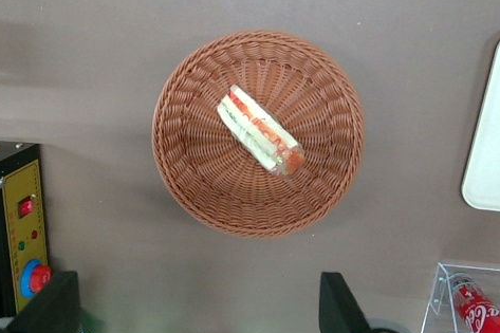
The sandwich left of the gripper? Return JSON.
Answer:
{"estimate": false}
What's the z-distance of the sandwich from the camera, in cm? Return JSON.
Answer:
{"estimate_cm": 51.9}
